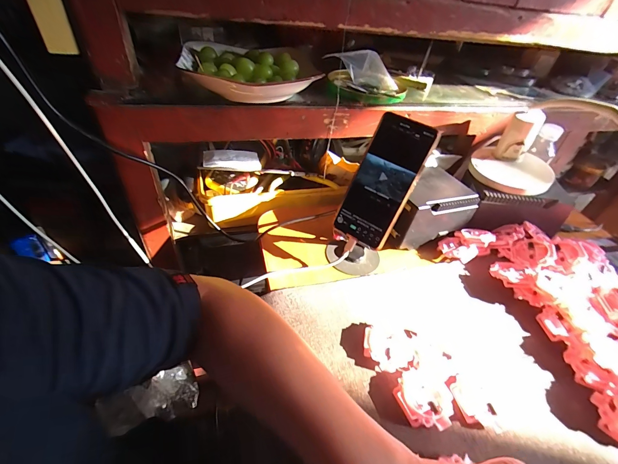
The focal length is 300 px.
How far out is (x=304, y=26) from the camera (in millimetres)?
388

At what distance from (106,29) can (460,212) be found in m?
0.521

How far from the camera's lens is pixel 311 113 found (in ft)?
1.447

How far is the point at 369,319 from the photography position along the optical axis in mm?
374

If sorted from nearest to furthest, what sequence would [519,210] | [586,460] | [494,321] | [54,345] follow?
[54,345] < [586,460] < [494,321] < [519,210]

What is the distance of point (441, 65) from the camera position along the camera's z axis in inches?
31.60

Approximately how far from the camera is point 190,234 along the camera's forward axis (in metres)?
0.555

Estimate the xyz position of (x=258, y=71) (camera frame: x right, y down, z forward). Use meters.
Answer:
(-0.072, -0.225, 0.420)

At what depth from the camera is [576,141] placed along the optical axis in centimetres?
65.7

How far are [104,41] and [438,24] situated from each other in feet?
1.414

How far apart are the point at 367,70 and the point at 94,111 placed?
1.327ft

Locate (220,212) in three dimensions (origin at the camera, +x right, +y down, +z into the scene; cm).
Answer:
(-15.8, -3.5, 53.7)

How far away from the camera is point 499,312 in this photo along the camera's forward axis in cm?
40.6

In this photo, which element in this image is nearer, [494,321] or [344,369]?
[344,369]

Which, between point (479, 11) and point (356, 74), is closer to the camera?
point (479, 11)

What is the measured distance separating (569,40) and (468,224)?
0.342 meters

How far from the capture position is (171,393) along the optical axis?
86.2 cm

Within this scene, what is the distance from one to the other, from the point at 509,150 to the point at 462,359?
1.261 feet

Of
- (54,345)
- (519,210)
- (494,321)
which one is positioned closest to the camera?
(54,345)

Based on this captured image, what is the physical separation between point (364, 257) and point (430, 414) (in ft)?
0.733

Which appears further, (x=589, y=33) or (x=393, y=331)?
(x=589, y=33)

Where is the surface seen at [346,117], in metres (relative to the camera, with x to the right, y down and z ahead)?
(0.057, -0.175, 0.459)

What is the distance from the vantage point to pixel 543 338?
38.0 centimetres
